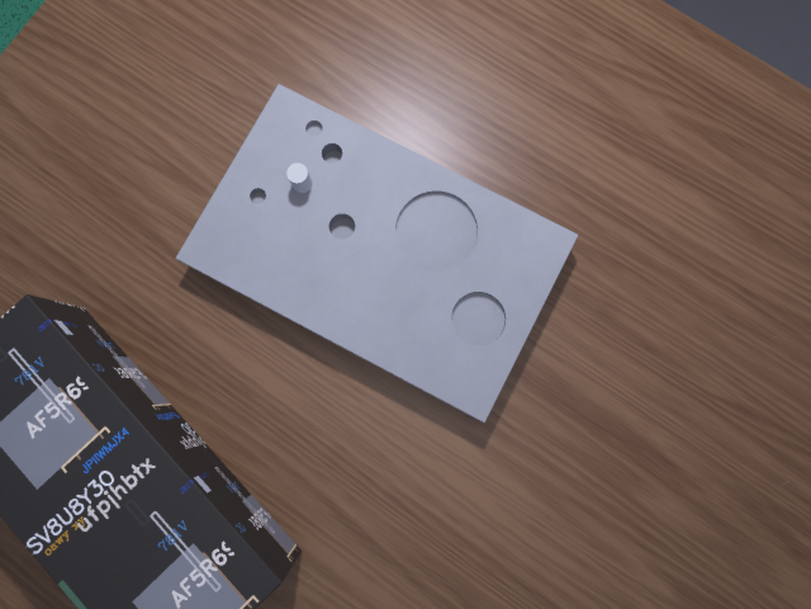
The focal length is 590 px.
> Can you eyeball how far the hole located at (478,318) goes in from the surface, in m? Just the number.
0.005
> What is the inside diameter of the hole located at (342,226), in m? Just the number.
0.017
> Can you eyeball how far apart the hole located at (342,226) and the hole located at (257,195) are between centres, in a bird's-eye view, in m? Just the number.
0.057
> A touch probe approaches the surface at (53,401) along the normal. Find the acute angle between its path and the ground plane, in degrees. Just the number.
90
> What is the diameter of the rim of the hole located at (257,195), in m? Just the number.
0.010
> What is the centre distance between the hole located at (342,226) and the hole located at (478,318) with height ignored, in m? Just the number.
0.103
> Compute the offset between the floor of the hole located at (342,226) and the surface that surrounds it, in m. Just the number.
0.011
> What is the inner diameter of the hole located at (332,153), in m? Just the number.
0.014
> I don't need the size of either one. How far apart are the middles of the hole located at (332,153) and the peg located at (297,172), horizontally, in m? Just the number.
0.027
